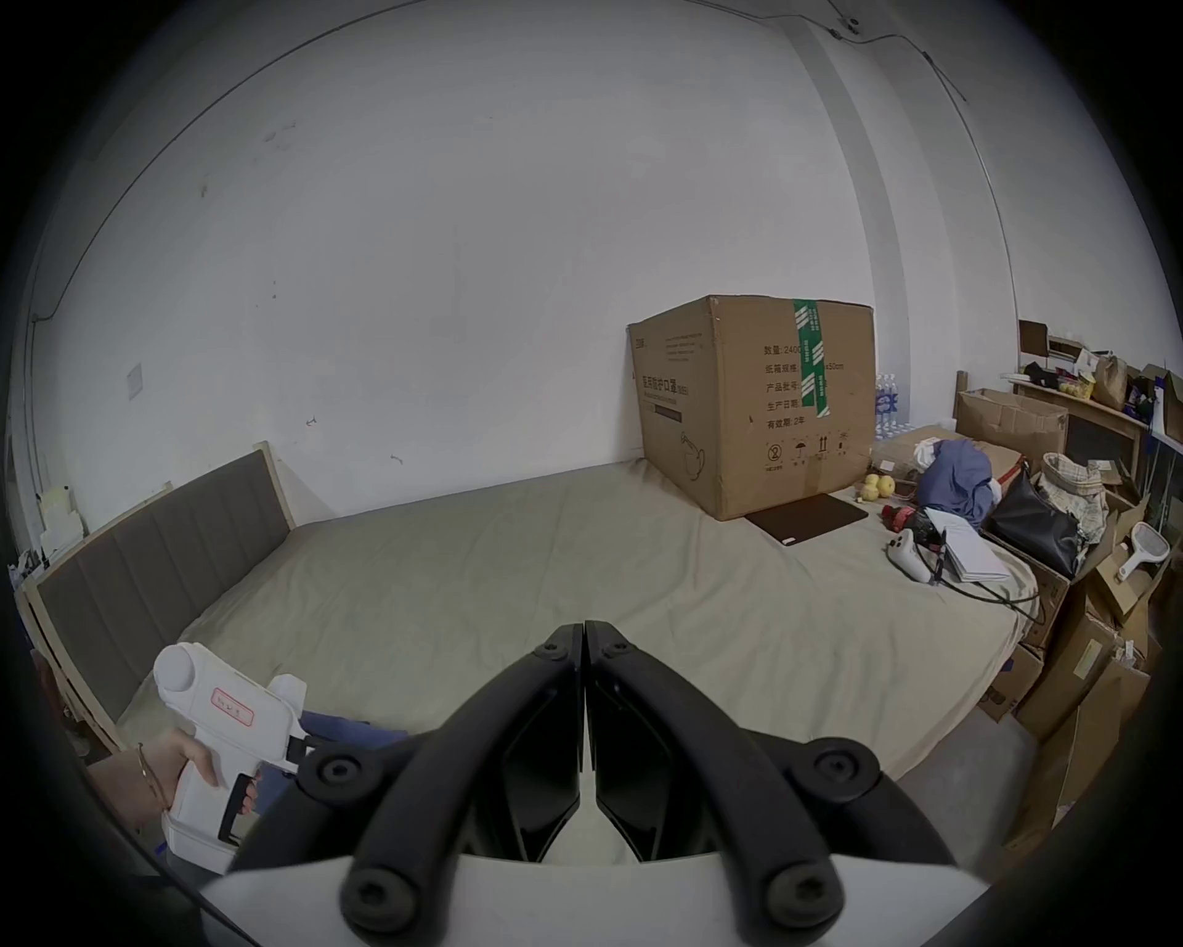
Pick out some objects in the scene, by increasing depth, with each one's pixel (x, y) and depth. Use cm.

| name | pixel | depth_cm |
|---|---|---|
| large cardboard box | [747, 404] | 69.2 |
| dark brown flat board | [796, 522] | 69.3 |

